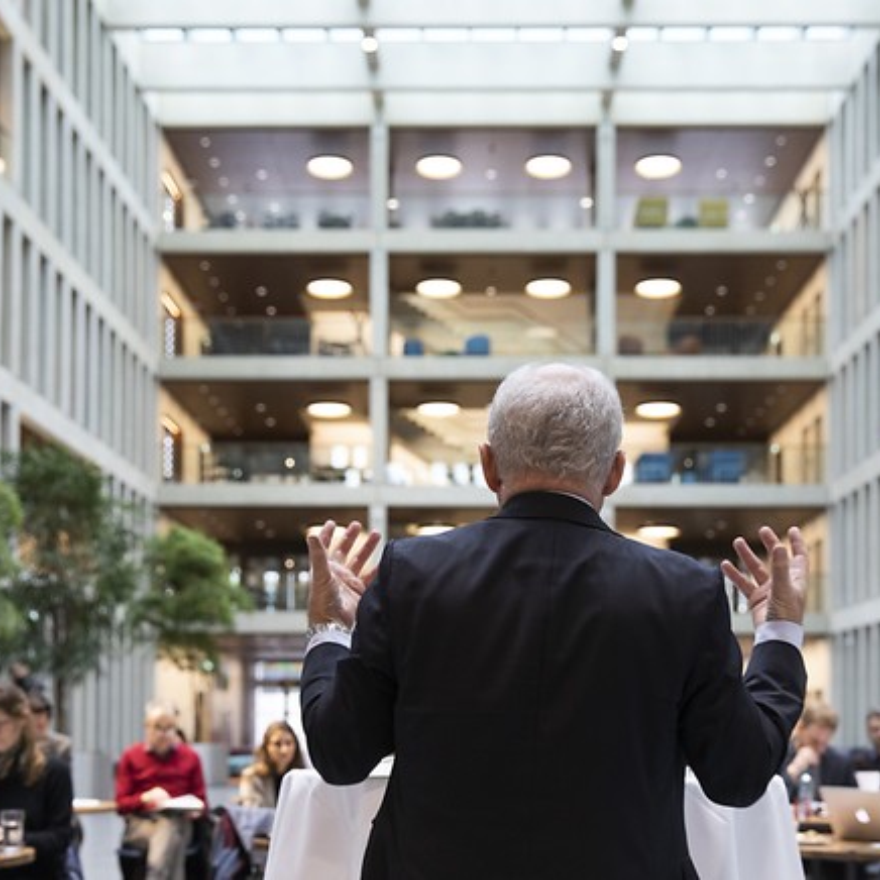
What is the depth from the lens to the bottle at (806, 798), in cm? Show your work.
Edge pixels: (805, 771), (807, 818)
True size parallel to the image plane ≈ 31.3 cm
Apparent size = √((807 − 805)² + (818 − 771)²) = 47 px
Focal length ≈ 2150 px
Depth = focal length × true size / apparent size = 2150 × 31.3 / 47 = 1431.8 cm
